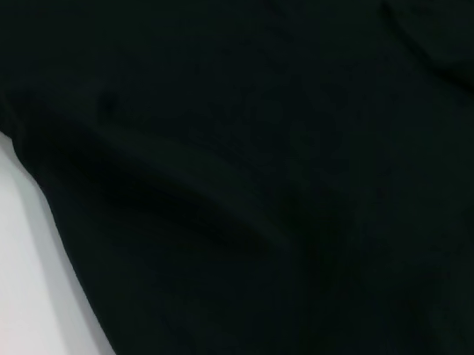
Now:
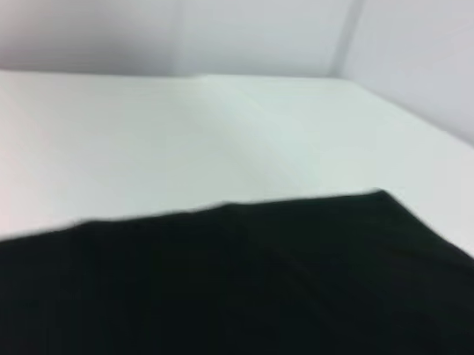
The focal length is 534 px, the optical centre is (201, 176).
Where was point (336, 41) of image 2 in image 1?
out of view
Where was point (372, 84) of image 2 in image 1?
out of view
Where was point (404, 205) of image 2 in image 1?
out of view
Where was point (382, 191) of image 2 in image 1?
out of view
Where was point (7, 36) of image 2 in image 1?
out of view
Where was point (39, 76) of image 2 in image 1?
out of view
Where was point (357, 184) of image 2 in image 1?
out of view
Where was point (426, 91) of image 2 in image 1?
out of view
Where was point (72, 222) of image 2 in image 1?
out of view
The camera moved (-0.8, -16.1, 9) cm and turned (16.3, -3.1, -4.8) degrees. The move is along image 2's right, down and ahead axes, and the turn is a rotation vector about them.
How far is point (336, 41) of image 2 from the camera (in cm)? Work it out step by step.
Same point in image 1: out of view, so can't triangulate
Depth by eye: about 108.3 cm
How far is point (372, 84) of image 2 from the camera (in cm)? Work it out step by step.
Same point in image 1: out of view, so can't triangulate
Depth by eye: about 110.3 cm
